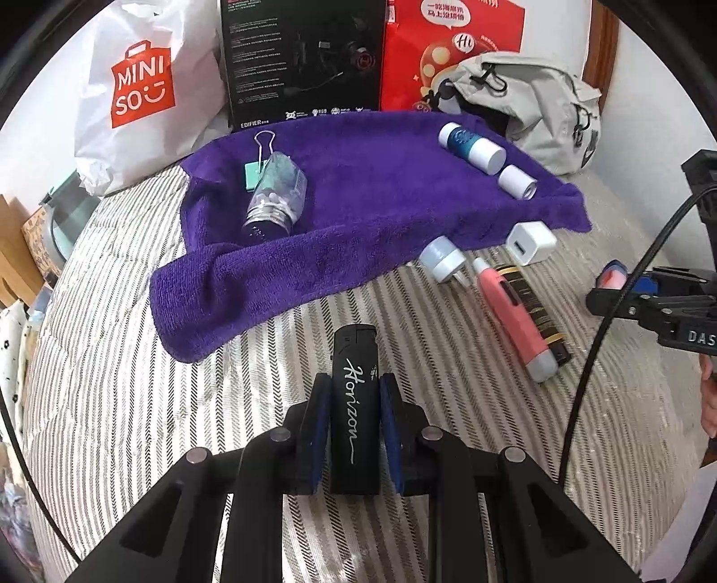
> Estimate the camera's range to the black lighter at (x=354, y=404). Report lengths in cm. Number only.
11.3
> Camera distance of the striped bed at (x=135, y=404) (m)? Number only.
0.117
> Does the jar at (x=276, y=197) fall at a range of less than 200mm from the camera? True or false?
True.
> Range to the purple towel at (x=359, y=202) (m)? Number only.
0.204
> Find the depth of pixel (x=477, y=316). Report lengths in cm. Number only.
15.4
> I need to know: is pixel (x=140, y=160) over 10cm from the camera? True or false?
True.
